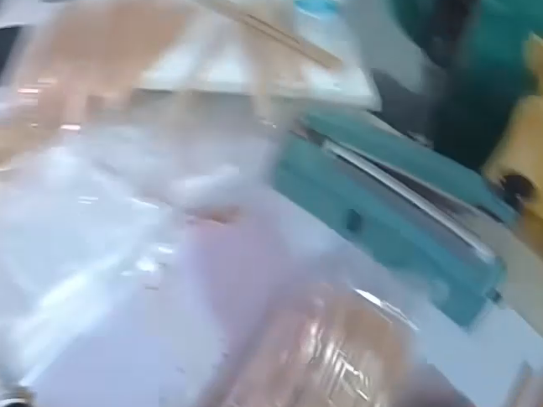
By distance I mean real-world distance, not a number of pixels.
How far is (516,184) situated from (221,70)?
1.206 ft

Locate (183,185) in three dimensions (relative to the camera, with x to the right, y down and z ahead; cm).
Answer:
(-10.2, -2.1, 59.9)

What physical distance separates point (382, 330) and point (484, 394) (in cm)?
18.9

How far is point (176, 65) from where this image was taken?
622 millimetres

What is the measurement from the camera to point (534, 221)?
48.9 cm

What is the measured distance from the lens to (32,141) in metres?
0.563

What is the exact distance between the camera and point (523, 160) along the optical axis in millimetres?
507

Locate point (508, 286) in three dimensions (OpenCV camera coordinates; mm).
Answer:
(275, 76, 539)

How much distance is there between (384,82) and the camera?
64.88 inches

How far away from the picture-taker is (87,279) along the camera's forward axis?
525mm

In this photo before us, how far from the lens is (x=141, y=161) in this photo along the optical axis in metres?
0.595

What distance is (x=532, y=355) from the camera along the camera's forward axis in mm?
550

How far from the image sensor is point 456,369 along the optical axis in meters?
0.549

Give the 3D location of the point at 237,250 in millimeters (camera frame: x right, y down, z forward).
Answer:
(-39, 54, 592)
